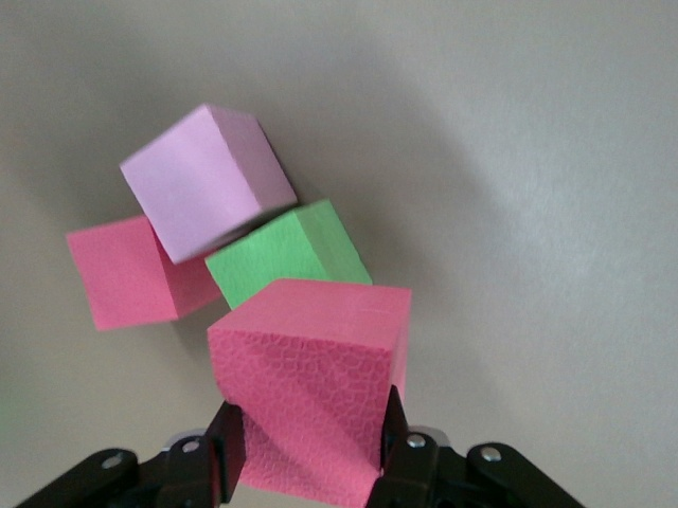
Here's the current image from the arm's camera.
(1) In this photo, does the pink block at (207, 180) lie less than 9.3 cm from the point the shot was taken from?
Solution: No
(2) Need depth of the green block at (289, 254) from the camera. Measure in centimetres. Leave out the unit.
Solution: 20.5
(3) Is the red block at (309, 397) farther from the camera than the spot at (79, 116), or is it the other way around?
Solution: spot at (79, 116)
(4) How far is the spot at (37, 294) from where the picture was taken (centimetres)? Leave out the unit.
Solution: 32.7
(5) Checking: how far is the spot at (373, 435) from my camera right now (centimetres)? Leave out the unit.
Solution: 12.5
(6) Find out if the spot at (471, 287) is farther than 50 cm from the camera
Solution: No
